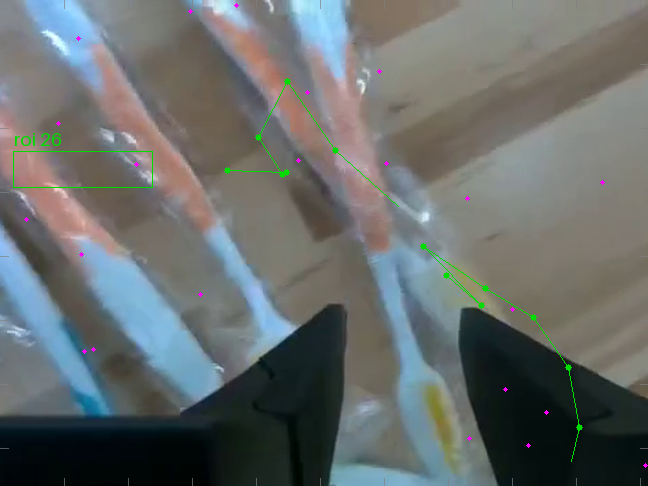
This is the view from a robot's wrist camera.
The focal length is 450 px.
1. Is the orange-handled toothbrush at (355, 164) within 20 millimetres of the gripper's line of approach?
nope
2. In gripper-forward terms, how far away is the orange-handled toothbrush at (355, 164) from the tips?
about 37 millimetres
